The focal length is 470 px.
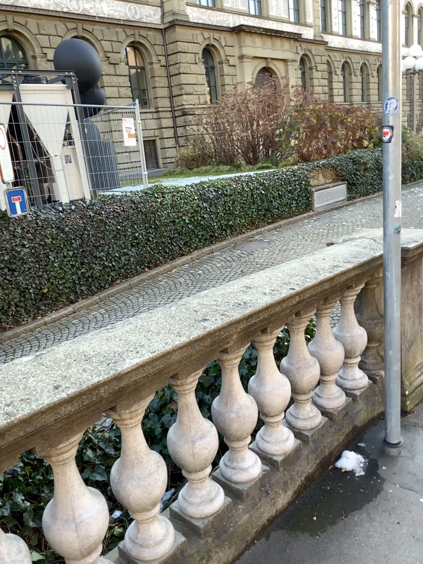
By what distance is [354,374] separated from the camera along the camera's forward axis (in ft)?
8.56

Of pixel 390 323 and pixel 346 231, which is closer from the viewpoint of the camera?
pixel 390 323

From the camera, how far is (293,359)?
2248mm

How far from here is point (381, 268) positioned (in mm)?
2314

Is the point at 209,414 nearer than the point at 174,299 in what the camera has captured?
No

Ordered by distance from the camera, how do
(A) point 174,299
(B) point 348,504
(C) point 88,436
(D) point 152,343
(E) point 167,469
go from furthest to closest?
(C) point 88,436 → (B) point 348,504 → (E) point 167,469 → (A) point 174,299 → (D) point 152,343

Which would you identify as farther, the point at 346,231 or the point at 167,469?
the point at 346,231

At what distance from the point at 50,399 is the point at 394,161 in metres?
1.69

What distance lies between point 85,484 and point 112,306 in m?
0.95

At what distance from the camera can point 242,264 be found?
2307mm

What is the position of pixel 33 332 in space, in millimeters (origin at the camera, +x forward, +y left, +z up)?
(1569, 598, -192)

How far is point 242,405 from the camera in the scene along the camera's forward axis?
1923 mm

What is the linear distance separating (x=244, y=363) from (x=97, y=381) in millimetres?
1473

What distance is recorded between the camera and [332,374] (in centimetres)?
251

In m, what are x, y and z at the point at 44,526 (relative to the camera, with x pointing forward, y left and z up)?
(1.39, 0.50, -0.75)

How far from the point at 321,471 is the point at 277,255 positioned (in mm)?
1123

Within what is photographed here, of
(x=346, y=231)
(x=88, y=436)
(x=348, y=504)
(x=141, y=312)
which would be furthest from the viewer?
(x=346, y=231)

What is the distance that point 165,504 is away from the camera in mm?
1831

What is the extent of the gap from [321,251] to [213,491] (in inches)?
51.2

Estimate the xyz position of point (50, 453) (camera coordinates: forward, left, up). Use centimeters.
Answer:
(132, 45, -50)

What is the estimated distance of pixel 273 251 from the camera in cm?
258

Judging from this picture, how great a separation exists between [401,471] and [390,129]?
1.65m

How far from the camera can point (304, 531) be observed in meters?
2.02
